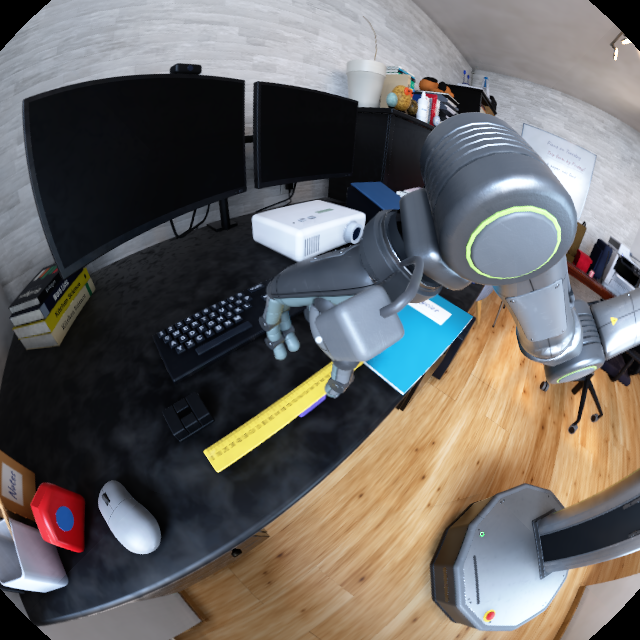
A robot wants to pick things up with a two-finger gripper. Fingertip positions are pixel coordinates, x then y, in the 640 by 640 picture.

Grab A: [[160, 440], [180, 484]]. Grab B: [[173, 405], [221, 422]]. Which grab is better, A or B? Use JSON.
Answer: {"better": "B", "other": "misses"}

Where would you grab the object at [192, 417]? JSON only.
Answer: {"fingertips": [[174, 443], [210, 400]]}

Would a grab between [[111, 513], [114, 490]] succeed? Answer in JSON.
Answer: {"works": false, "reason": "too_narrow"}

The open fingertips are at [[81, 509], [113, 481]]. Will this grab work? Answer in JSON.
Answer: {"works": false, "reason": "finger_hits_object"}

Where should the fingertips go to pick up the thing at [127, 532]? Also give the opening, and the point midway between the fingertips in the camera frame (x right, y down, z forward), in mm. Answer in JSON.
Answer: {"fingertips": [[112, 535], [146, 493]], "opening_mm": 85, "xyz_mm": [-232, 237, 175]}

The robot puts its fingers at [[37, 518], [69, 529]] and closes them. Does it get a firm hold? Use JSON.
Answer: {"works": true}

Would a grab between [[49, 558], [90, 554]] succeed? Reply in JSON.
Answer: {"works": false, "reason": "misses"}

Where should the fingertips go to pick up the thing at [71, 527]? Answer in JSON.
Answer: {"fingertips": [[53, 547], [57, 482]]}

